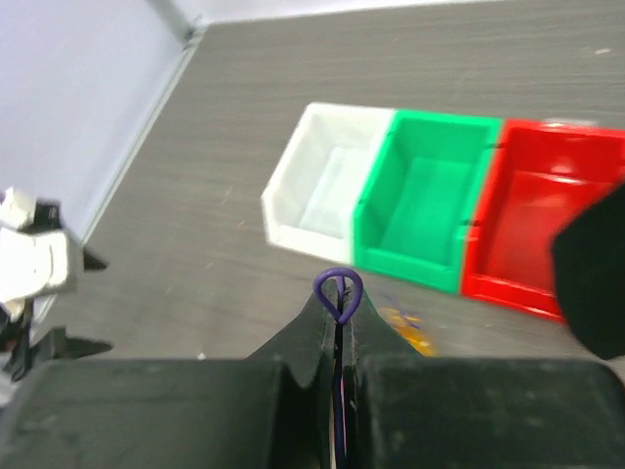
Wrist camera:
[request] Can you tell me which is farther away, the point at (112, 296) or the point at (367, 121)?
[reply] The point at (112, 296).
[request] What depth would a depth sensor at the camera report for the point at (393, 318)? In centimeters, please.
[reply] Its depth is about 44.1 cm.
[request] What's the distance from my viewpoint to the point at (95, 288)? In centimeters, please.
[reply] The depth is 66.4 cm.
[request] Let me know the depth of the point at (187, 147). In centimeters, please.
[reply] Around 72.0 cm.
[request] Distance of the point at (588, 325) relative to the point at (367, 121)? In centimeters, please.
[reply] They're about 33.6 cm apart.
